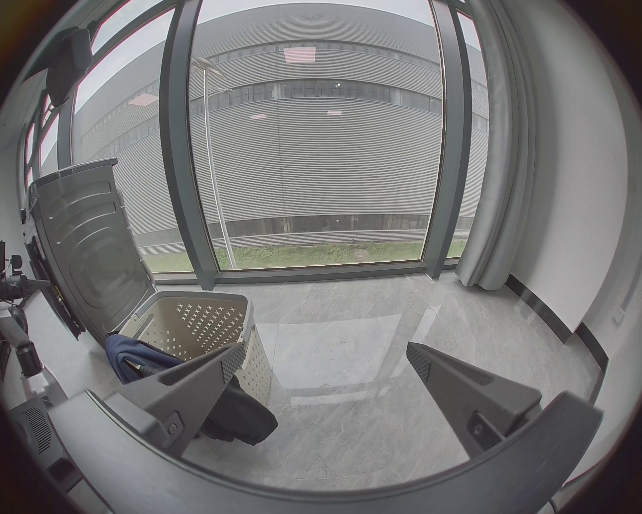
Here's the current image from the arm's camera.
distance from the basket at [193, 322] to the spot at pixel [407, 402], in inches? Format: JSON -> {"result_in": 30.6}
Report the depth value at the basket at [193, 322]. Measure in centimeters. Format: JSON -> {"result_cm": 49.4}
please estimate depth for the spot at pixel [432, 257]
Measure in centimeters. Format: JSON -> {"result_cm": 103.7}
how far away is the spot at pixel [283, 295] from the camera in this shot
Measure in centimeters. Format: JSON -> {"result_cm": 95.3}
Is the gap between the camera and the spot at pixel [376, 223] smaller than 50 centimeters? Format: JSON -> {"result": false}
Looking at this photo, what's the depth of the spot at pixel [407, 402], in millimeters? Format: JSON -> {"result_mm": 442}
